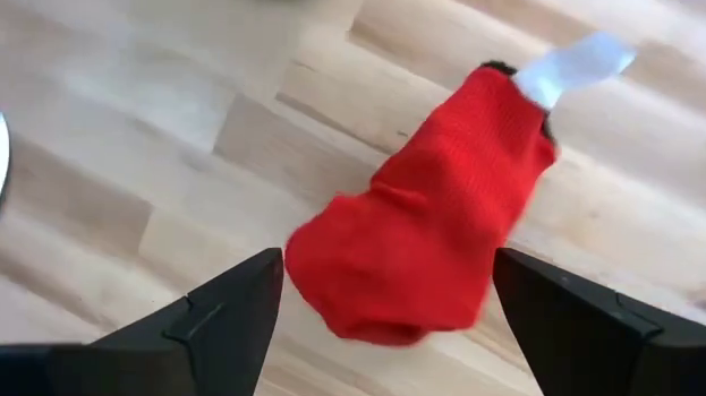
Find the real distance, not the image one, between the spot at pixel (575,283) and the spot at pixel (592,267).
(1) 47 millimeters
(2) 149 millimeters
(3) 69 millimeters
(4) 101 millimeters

2

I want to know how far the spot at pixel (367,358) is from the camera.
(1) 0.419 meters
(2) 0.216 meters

2

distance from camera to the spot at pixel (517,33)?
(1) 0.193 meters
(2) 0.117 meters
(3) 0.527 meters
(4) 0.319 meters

1

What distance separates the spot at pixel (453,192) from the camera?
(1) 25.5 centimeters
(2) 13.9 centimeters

2

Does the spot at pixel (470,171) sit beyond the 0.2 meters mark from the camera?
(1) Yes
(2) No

2

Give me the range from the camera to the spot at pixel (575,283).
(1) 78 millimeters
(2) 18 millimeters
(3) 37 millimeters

1

